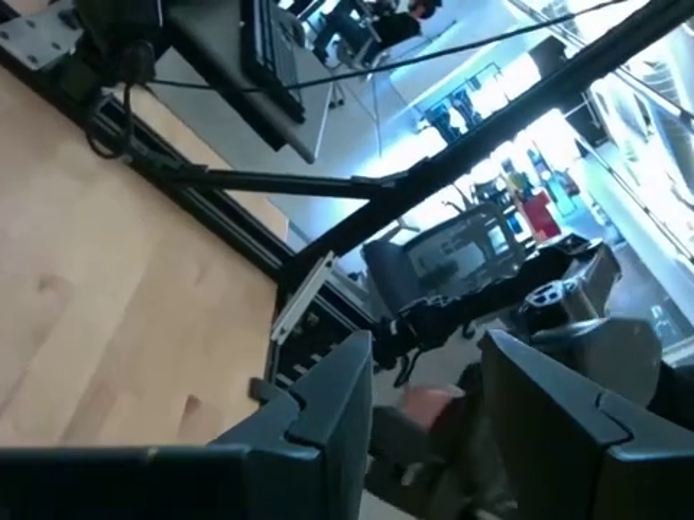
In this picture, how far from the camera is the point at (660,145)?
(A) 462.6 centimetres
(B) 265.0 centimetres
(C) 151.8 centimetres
(A)
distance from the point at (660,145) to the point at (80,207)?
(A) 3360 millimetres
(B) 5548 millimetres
(B)
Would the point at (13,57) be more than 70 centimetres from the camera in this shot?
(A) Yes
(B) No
(B)
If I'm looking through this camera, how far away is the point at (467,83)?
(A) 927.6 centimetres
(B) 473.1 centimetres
(B)
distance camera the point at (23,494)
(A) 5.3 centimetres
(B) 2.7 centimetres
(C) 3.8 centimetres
(C)
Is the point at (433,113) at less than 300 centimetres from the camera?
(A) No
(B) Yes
(A)
